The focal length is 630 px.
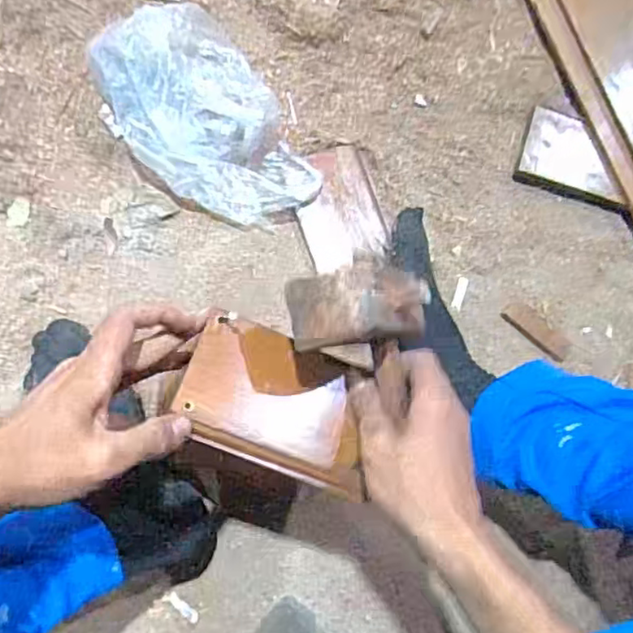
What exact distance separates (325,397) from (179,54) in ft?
1.173

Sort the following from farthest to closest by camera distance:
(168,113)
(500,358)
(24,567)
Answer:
(500,358) → (168,113) → (24,567)

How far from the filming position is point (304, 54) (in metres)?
0.684

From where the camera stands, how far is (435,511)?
1.156ft

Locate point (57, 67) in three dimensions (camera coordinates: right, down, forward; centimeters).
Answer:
(-25.8, -24.7, 65.9)

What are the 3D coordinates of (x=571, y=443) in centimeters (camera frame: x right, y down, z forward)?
(20.4, 10.2, 49.2)

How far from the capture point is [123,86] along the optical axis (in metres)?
0.605

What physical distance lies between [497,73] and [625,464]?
44.6 cm

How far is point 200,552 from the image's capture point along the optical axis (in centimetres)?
59.4

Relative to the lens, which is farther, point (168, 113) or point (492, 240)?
point (492, 240)

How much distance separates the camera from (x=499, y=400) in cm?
53.3

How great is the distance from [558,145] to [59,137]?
519 millimetres

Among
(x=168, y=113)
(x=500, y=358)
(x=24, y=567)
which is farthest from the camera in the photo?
(x=500, y=358)

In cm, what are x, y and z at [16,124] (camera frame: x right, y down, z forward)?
(-29.6, -18.8, 65.1)

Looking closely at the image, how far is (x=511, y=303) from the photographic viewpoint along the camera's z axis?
2.160ft

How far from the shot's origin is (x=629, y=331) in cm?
66.8

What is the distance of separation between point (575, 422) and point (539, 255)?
237mm

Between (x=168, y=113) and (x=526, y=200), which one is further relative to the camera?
(x=526, y=200)

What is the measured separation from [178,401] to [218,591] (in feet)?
0.954

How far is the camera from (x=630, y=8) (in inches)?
27.33

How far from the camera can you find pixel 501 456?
51.8 cm

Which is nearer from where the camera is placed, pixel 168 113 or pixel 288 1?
pixel 168 113

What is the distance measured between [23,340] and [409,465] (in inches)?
16.38
